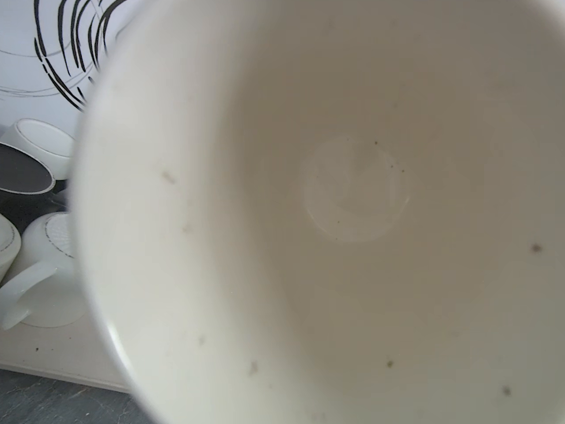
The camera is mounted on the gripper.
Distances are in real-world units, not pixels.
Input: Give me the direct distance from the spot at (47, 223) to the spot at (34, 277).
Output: I'd say 2.3 inches.
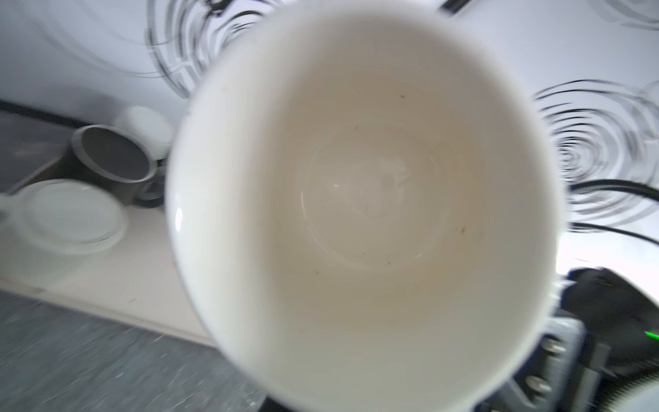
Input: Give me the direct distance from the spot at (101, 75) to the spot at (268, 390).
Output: I'd say 20.2 inches.
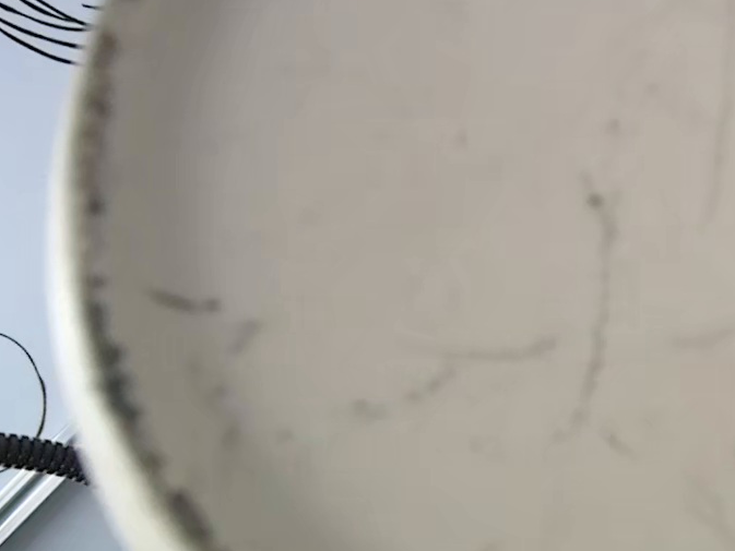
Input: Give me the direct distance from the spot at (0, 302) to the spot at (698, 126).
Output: I'd say 29.0 inches.
